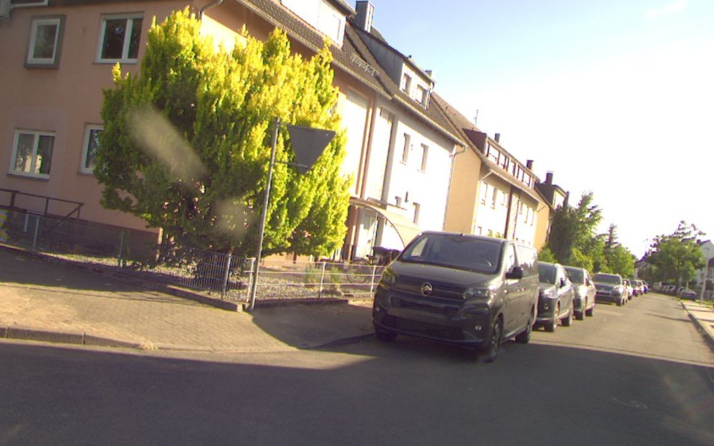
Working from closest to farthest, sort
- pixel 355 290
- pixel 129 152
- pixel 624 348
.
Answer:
pixel 129 152
pixel 624 348
pixel 355 290

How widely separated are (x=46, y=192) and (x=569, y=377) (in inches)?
554

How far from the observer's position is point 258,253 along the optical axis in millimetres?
12640

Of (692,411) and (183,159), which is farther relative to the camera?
(183,159)

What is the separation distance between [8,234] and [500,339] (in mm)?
12477

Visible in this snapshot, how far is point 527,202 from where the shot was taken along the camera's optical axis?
180ft

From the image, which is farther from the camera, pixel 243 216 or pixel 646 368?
pixel 243 216

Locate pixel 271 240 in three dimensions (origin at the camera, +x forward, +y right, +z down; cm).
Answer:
(1091, -147, 28)

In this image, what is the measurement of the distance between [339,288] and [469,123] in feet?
126

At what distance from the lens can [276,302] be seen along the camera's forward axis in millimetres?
11075

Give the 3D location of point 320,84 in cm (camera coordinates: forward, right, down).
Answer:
(1289, -76, -266)

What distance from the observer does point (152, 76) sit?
11525mm

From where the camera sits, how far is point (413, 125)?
29038 millimetres

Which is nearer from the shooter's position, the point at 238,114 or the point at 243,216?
the point at 238,114

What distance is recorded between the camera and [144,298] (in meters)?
9.84

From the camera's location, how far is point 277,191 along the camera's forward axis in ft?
35.2

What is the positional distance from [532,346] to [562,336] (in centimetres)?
311

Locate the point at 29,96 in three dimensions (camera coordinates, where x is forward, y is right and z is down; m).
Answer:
(17.61, -9.26, -3.44)

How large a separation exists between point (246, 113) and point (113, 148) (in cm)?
295

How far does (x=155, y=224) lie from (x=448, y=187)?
23573 mm

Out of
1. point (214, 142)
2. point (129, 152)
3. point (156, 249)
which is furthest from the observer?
point (156, 249)

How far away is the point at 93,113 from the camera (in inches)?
650

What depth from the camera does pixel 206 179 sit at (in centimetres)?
1131
